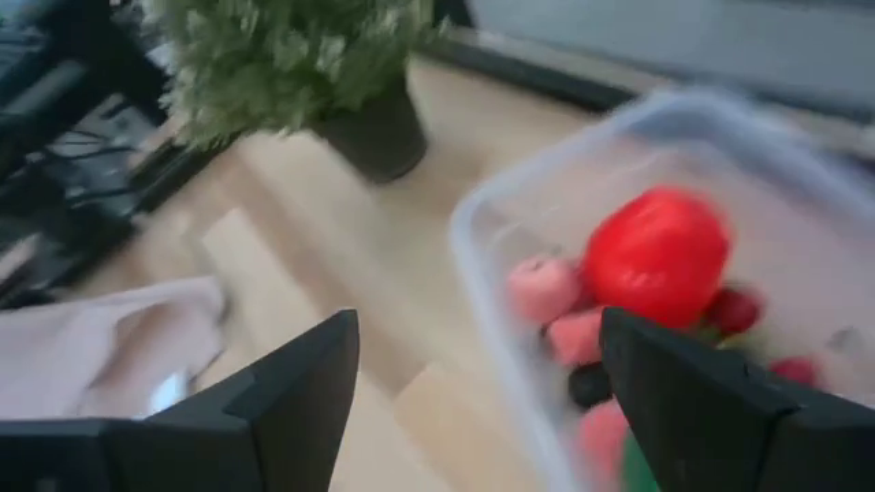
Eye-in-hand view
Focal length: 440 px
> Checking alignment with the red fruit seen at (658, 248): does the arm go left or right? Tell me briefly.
Right, no doubt.
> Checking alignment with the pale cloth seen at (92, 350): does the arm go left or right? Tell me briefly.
Left, no doubt.
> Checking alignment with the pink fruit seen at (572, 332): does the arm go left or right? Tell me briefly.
Right, no doubt.
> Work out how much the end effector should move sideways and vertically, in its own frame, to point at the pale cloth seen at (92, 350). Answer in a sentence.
It's 28.8 centimetres to the left and 14.5 centimetres down in the gripper's frame.
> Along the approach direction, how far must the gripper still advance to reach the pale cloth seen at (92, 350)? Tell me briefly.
Still 20.3 centimetres.
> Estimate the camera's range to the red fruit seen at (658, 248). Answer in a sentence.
It's 15.7 centimetres away.
